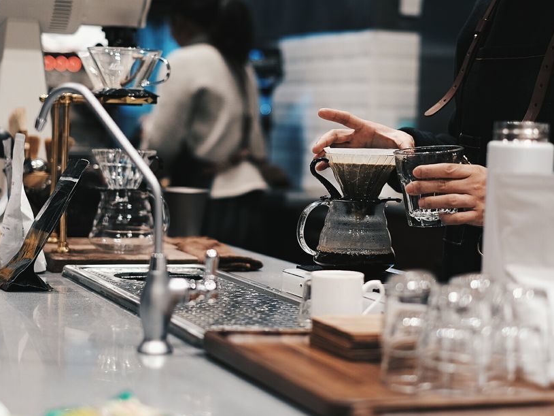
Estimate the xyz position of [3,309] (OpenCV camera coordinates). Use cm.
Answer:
(-50, 18, 184)

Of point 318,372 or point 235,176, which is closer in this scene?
point 318,372

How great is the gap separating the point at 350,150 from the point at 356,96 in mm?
3192

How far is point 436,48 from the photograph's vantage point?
15.1 feet

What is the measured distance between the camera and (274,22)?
572cm

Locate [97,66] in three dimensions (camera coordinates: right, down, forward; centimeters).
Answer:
(-42, -33, 236)

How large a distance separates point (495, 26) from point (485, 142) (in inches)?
10.4

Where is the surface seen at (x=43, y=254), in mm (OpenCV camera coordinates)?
(-546, 108, 2361)

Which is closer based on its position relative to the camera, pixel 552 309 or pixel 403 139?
pixel 552 309

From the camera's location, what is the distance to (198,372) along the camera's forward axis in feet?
4.53

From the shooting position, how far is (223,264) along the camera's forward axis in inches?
93.7

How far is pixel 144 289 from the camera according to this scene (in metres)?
1.45

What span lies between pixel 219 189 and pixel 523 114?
2.26m

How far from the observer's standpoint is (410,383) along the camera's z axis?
3.89 feet

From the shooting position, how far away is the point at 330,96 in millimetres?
5259

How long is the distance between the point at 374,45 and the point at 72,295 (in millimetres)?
3183

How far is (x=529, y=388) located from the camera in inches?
46.4

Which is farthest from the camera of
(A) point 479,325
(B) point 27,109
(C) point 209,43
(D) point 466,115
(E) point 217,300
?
(C) point 209,43

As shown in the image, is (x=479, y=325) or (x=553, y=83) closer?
(x=479, y=325)

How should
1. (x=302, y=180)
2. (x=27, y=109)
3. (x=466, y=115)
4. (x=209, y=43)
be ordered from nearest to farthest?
(x=466, y=115)
(x=27, y=109)
(x=209, y=43)
(x=302, y=180)

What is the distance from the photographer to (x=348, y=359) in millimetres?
1324

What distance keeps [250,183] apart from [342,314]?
8.79 ft

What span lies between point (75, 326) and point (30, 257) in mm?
391
